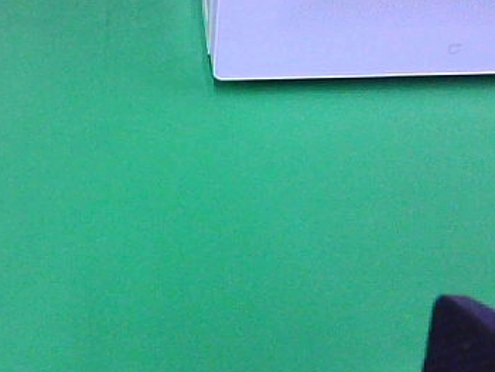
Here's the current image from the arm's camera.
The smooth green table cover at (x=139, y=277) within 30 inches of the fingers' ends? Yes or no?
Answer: yes
